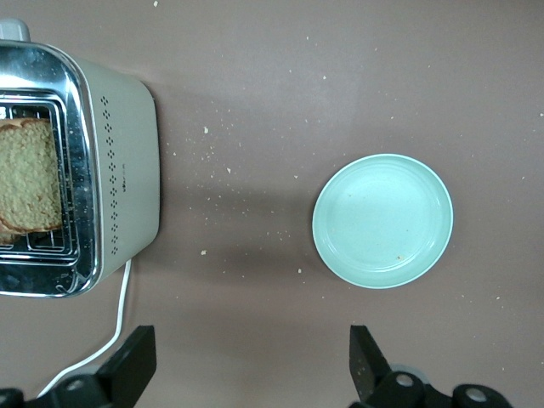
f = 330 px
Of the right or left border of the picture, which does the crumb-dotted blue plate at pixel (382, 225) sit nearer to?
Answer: right
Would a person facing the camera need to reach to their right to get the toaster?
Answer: yes
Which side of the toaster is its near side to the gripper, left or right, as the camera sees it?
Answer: right
